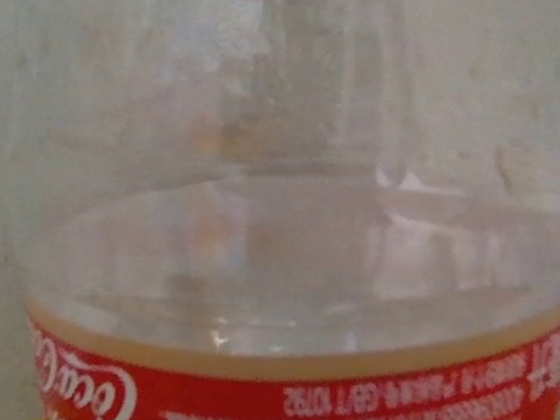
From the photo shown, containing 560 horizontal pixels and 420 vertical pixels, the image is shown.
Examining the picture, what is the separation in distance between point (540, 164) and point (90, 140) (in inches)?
3.48

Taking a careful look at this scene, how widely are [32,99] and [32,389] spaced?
4.4 centimetres

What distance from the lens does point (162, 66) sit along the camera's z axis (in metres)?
0.094

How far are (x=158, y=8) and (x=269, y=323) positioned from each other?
6.2cm

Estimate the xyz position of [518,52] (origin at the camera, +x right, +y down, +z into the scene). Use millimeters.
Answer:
(46, -31, 118)

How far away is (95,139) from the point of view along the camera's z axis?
0.093m

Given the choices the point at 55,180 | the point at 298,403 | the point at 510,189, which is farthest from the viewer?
the point at 510,189

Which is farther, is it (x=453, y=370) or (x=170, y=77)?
(x=170, y=77)

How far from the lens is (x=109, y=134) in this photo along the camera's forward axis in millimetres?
93

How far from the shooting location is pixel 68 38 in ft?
0.297

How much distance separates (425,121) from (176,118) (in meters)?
0.046

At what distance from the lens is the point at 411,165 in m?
0.113

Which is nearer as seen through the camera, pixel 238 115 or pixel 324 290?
pixel 324 290

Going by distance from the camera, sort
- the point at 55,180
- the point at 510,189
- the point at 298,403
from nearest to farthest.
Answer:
1. the point at 298,403
2. the point at 55,180
3. the point at 510,189

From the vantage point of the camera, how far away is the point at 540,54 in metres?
0.120

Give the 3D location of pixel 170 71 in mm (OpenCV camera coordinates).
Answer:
(-17, -21, 95)

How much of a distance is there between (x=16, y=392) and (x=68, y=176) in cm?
3.4

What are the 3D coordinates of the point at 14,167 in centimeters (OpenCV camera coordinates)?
(-3.8, -0.6, 8.9)

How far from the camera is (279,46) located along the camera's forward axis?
0.326 feet

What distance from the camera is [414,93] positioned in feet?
0.362

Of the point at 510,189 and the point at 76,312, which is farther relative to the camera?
the point at 510,189

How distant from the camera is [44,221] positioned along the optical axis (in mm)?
91
